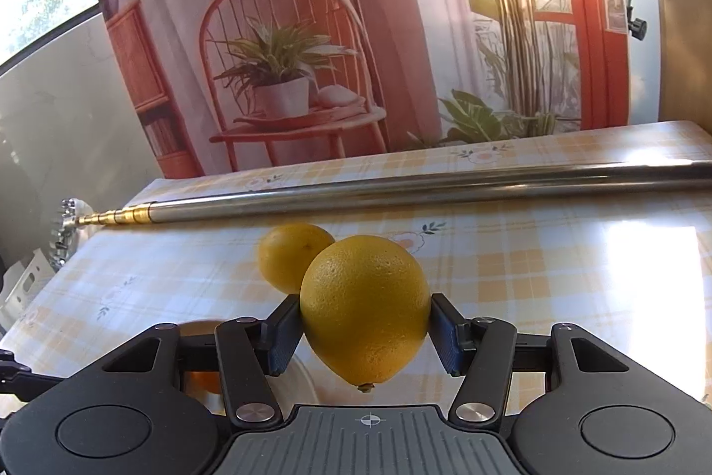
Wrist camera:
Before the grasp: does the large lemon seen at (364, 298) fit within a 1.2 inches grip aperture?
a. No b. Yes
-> a
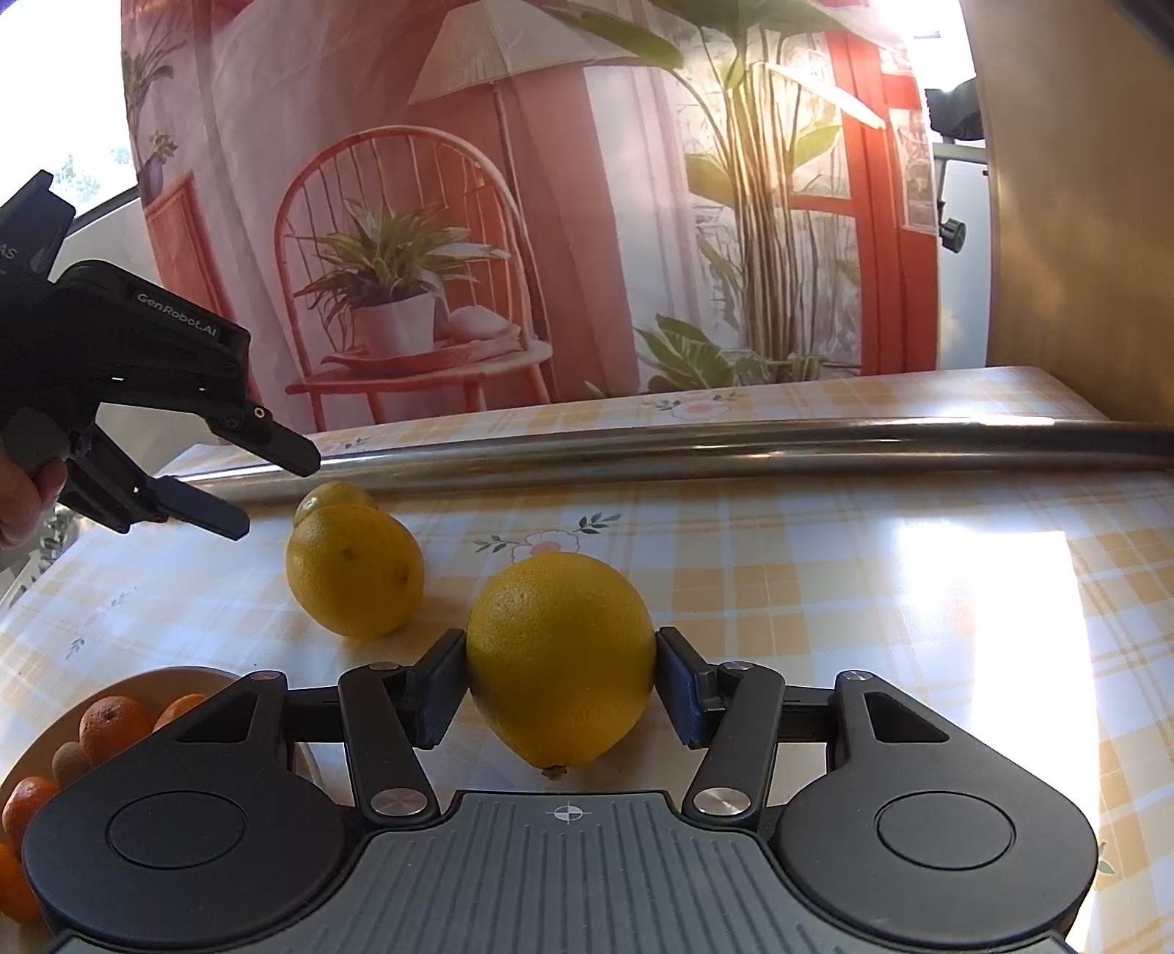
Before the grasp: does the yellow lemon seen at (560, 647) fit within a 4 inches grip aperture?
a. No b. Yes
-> b
